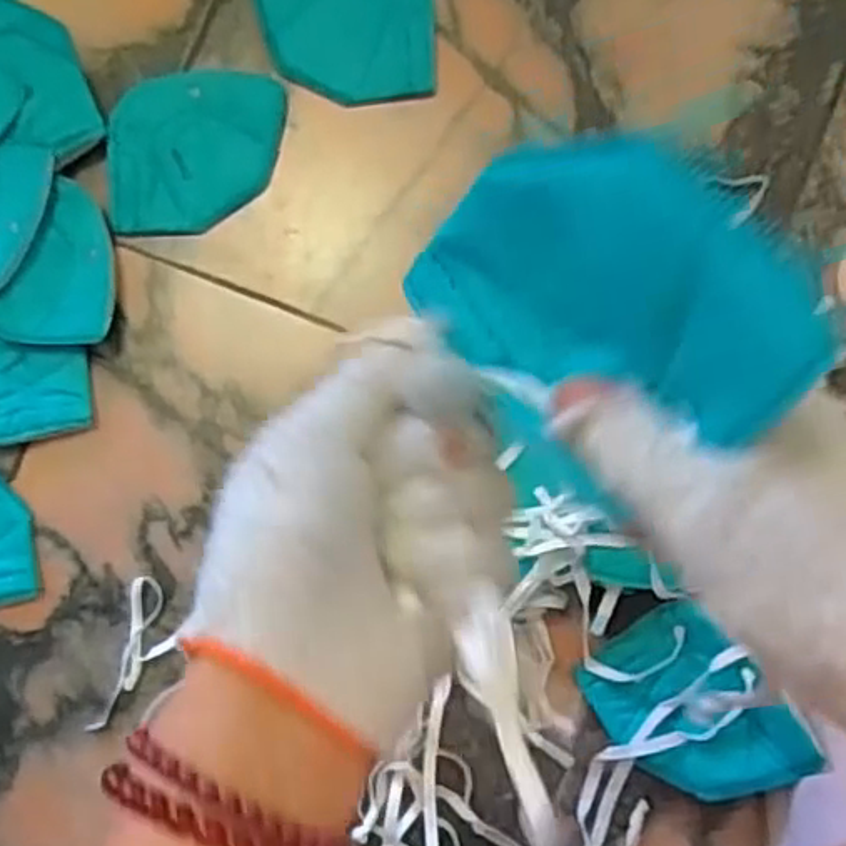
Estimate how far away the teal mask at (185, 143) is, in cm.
67.3
